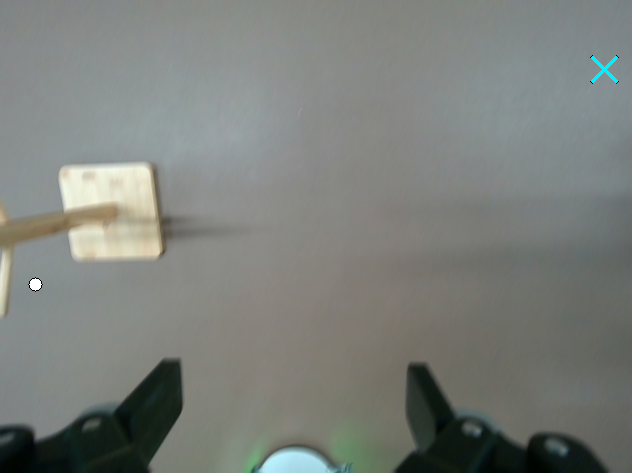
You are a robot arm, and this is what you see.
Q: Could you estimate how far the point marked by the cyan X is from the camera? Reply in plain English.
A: Maybe 57.5 cm.
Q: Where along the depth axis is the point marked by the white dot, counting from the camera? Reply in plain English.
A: Roughly 68.6 cm from the viewpoint.
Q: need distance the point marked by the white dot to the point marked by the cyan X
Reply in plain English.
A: I'd say 100.9 cm.
